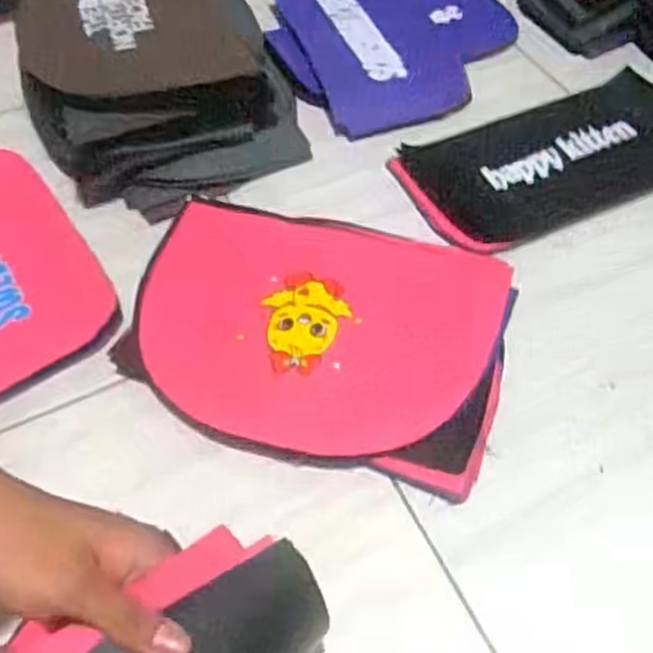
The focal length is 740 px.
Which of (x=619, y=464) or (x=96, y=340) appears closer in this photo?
(x=619, y=464)

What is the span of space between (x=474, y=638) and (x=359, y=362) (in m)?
0.20

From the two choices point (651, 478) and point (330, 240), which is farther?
point (330, 240)

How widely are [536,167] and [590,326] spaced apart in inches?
7.23

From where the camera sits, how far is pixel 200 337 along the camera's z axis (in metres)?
0.58

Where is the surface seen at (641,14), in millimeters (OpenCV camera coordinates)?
(369, -366, 840)

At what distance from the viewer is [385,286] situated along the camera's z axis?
60.2cm

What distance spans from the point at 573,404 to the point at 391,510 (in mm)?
165

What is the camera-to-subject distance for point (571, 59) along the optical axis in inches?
33.40

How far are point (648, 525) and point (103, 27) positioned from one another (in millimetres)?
663

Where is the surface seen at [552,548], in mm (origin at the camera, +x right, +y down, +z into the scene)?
(164, 160, 542)

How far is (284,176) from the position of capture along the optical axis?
0.77 m

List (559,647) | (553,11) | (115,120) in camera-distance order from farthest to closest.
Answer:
(553,11), (115,120), (559,647)

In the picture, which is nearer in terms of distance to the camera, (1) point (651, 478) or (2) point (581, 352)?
(1) point (651, 478)

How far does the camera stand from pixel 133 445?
1.929ft

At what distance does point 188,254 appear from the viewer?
63.6 centimetres

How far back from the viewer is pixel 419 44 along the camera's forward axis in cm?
83.7

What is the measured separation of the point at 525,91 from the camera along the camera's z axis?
0.81 m

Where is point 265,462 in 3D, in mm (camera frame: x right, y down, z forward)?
(-46, 101, 567)

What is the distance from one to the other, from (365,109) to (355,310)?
0.31 meters

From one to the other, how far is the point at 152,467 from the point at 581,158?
19.50 inches

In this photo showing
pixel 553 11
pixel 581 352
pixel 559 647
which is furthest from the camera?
pixel 553 11

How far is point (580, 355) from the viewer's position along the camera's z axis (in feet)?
1.97
